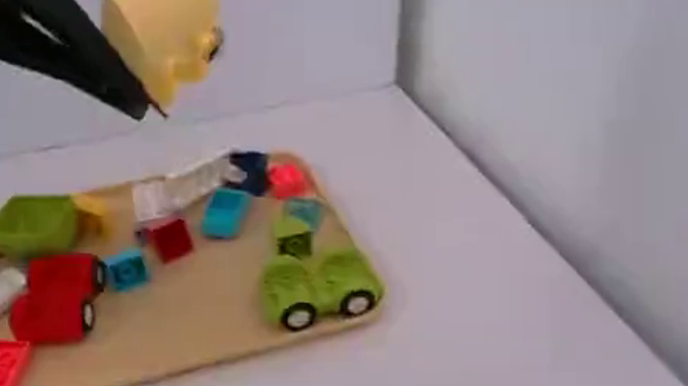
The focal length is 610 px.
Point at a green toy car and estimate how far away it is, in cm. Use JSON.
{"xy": [344, 286], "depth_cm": 48.0}
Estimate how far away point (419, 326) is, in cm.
48.3
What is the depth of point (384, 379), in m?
0.446
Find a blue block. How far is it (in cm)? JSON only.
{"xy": [127, 267], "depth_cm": 52.1}
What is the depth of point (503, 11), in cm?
58.6
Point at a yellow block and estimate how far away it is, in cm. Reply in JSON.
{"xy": [161, 0], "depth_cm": 17.6}
